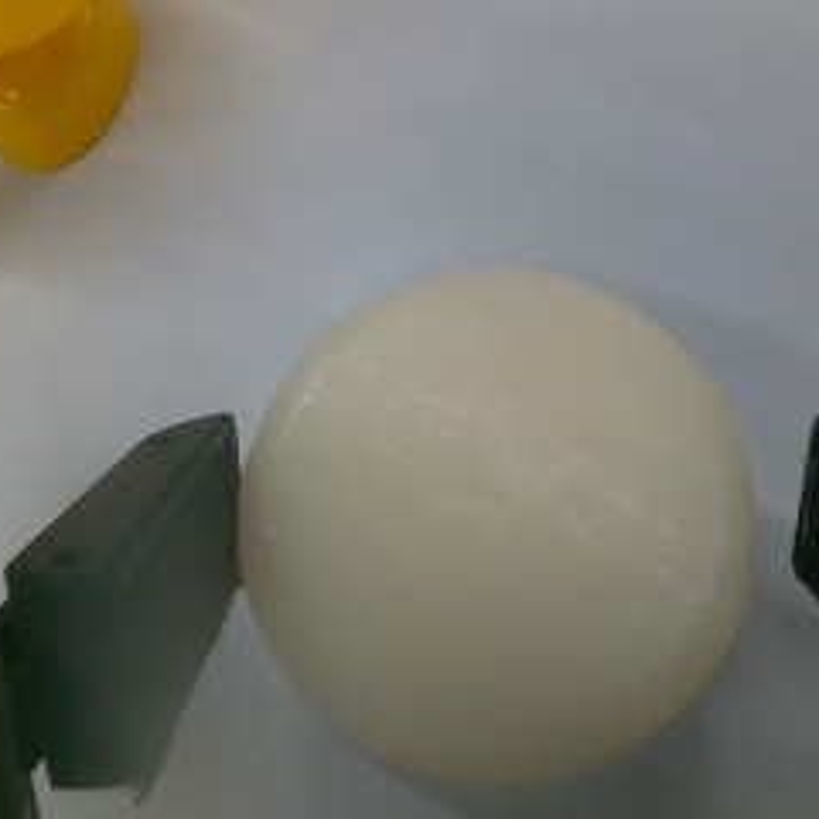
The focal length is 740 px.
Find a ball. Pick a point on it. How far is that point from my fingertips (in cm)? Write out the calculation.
Where the fingertips would meet: pixel (511, 452), depth ≈ 11.2 cm
Ball: pixel (496, 520), depth ≈ 7.4 cm
Ahead = object depth - fingertip depth = 7.4 - 11.2 = -3.8 cm
Right of the fingertips ≈ -0.4 cm
Down from the fingertips ≈ 0.5 cm
Total distance = sqrt(ahead^2 + right^2 + down^2) = sqrt((-3.8)^2 + (-0.4)^2 + 0.5^2) = 3.9 cm
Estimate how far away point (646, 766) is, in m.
0.11
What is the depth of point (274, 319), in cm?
14.2
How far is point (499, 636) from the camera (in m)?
0.07
